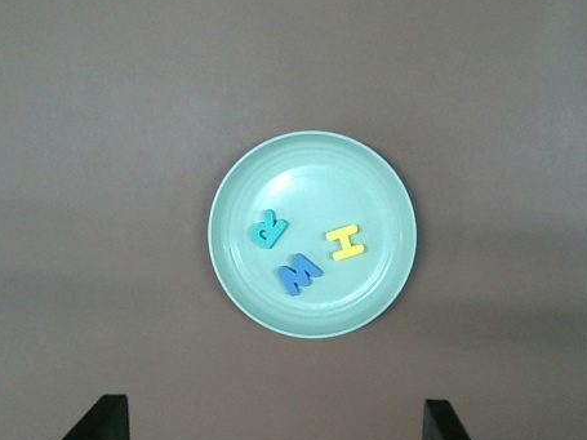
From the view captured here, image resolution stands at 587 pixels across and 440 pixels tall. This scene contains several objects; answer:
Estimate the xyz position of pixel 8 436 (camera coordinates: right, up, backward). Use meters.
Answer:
(-0.321, -0.244, -0.561)

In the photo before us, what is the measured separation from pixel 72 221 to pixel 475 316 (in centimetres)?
42.6

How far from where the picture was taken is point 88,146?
0.520m

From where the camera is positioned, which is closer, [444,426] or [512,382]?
[444,426]

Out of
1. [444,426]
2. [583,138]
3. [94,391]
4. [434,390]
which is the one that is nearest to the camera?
[444,426]

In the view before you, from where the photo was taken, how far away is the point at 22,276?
0.541m

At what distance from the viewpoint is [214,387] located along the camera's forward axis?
1.737 feet

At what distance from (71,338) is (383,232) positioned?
13.87 inches

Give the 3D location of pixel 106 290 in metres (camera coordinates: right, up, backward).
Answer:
(-0.198, -0.076, -0.533)

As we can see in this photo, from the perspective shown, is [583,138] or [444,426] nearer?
[444,426]

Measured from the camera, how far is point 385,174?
1.542 ft

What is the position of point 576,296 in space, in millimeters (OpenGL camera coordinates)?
(279, -75, -480)

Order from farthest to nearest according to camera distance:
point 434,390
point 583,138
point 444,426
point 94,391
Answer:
point 94,391
point 434,390
point 583,138
point 444,426

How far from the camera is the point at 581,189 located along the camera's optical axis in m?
0.472

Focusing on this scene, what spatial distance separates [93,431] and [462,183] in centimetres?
42.7

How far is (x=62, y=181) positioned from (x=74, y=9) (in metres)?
0.172

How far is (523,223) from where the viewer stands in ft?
1.575

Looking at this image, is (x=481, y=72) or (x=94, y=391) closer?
(x=481, y=72)

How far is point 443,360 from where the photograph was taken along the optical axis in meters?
0.500

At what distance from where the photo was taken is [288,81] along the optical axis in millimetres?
493

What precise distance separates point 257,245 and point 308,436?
0.212 m

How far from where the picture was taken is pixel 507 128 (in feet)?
1.555

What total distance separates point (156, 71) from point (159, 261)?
0.192 meters
